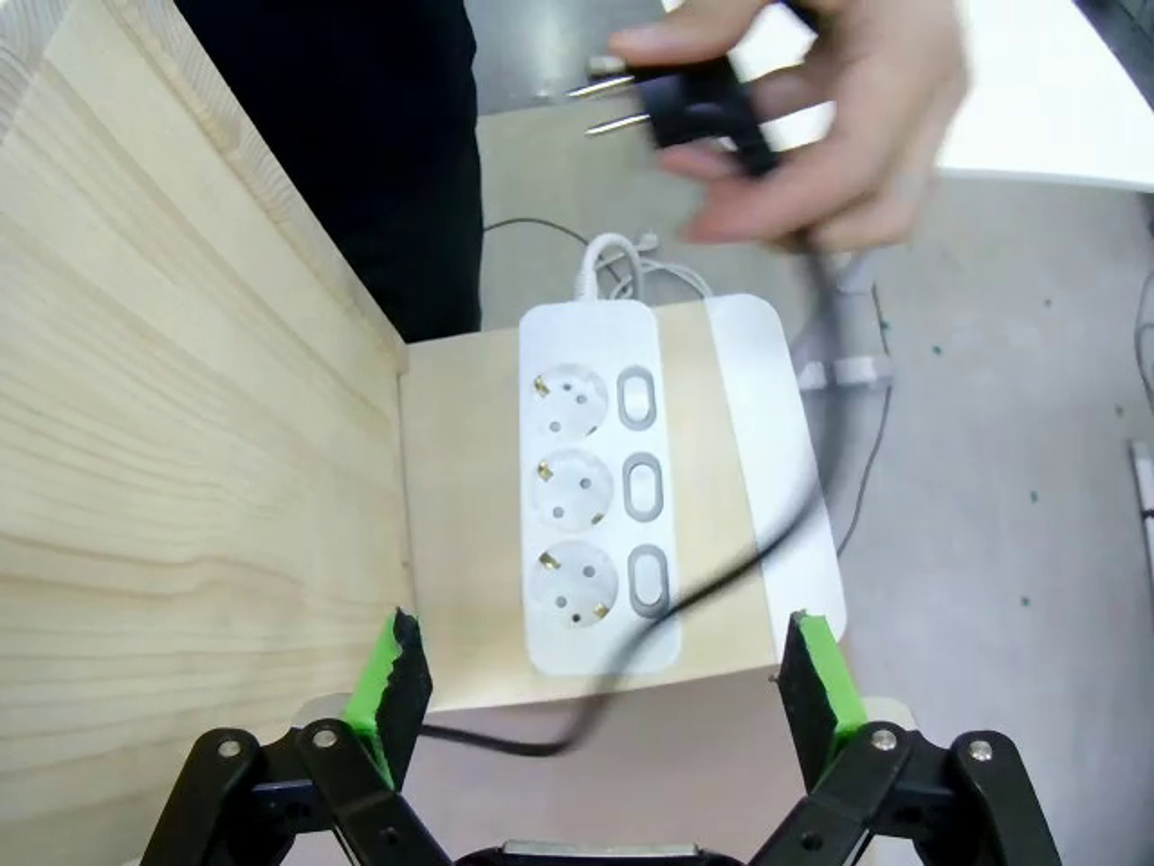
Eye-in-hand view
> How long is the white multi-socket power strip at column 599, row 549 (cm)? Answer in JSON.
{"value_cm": 16.8}
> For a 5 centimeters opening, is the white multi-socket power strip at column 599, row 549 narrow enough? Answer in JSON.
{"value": false}
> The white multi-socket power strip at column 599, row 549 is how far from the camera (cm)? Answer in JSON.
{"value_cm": 28.1}
